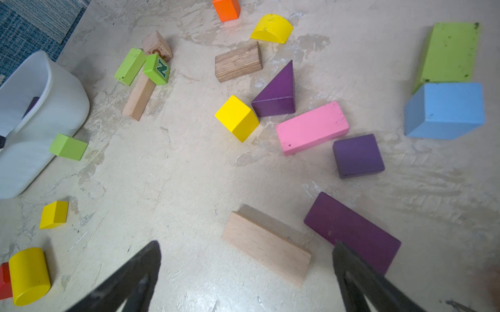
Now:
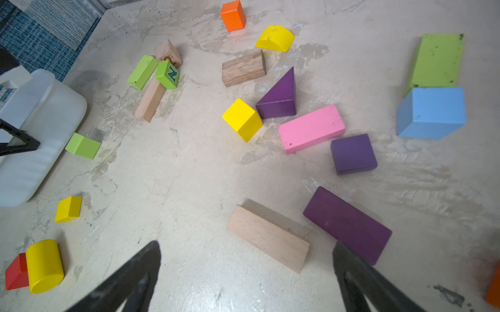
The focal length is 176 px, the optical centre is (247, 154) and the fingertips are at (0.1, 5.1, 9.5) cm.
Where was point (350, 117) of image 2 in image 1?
[353, 115]
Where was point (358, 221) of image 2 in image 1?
[364, 231]
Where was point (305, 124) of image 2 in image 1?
[305, 123]
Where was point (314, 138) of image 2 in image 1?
[315, 139]
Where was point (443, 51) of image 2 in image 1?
[457, 42]
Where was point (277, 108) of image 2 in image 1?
[275, 106]
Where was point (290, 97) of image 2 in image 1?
[289, 94]
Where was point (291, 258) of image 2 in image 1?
[290, 270]
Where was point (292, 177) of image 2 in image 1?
[291, 181]
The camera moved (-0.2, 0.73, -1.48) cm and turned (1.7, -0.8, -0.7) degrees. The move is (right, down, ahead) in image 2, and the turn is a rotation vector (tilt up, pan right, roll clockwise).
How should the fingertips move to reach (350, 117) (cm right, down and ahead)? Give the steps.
Match in image 1: (353, 115)
Lens distortion: small
With the camera's turn undone = (353, 115) rotated by (-1.7, 0.8, 0.7) degrees = (356, 121)
Disparity in x = 356 - 350 = 6 px, too small to triangulate
Depth by eye ~ 18.7 cm
Right of the camera ~ 11.0 cm
Down from the camera ~ -3.7 cm
From the fingertips = (right, down, depth) - fingertips = (11.0, -3.7, 18.7) - (0.1, 5.1, 9.5) = (10.9, -8.8, 9.2) cm
Between the fingers? no
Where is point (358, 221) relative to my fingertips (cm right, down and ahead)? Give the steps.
Match in image 1: (364, 231)
Lens distortion: small
With the camera's turn undone = (364, 231) rotated by (-1.7, 0.8, 0.7) degrees = (368, 240)
Disparity in y = 240 - 221 = 19 px
Pixels from centre = 240 - 154 = 86 px
Depth = (focal length * move down - pixels from centre * move ahead) / disparity = (176 * 0.73 - 86 * (-1.48)) / 19 = (128.48 - (-127.28)) / 19 = 255.76 / 19 = 13.5 cm
Right of the camera ~ 8.6 cm
Down from the camera ~ 4.8 cm
From the fingertips = (right, down, depth) - fingertips = (8.6, 4.8, 13.5) - (0.1, 5.1, 9.5) = (8.5, -0.3, 4.0) cm
Between the fingers? no
